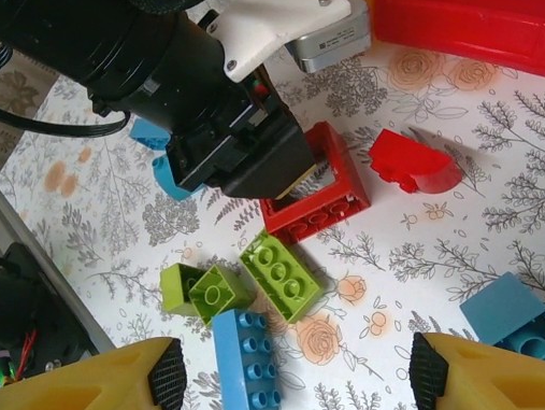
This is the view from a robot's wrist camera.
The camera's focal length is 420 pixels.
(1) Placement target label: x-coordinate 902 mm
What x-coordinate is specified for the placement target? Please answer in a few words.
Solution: 902 mm
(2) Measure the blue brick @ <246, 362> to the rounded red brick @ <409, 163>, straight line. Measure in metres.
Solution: 0.15
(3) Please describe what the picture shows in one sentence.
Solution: Robotic equipment is positioned above a table with a floral-patterned covering, on which red, green and blue toy building bricks are scattered.
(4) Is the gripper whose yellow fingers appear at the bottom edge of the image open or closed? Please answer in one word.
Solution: Open
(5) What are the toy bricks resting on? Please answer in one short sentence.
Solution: The toy bricks are resting on a white surface with a floral pattern.
